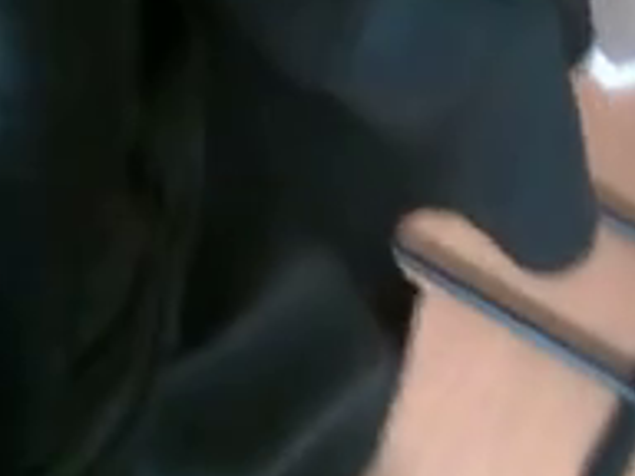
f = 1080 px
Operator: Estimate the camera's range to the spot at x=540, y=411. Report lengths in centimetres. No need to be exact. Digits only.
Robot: 128
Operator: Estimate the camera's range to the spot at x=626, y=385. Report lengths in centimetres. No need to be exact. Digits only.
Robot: 126
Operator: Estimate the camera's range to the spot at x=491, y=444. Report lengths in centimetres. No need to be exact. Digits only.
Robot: 127
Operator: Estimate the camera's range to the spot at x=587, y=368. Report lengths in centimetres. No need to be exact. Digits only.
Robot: 127
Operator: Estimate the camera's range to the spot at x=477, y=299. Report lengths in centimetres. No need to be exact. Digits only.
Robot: 129
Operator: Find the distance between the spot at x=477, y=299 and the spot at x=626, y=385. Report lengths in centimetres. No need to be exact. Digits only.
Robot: 19
